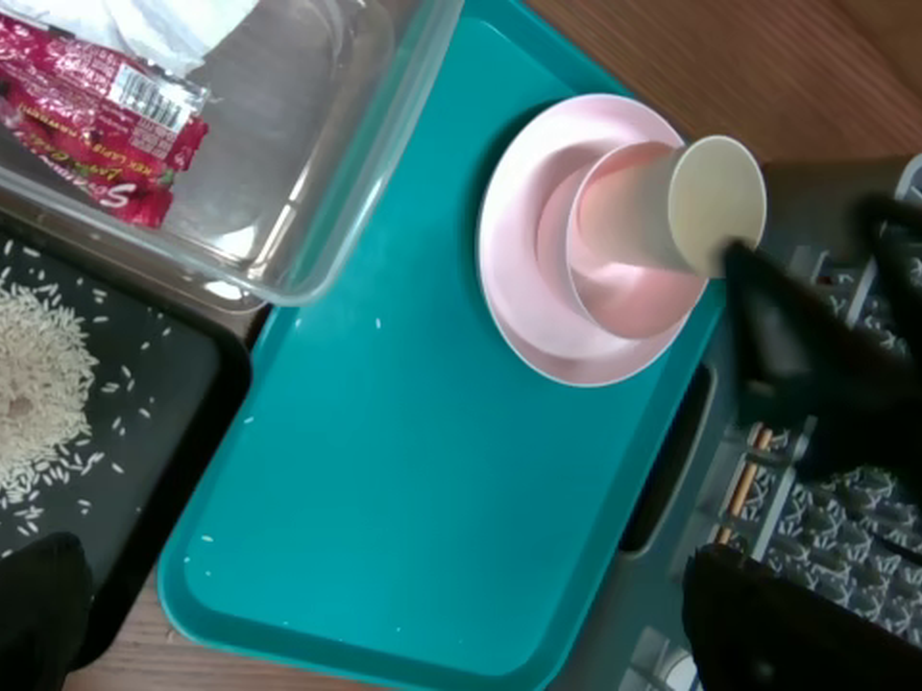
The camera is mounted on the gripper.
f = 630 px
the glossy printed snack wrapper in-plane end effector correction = 12.5 cm to the left and 4.3 cm up
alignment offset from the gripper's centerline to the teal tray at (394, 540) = 0.2 cm to the right and 21.5 cm down
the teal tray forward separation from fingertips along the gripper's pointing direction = 23.4 cm
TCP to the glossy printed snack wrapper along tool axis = 21.6 cm
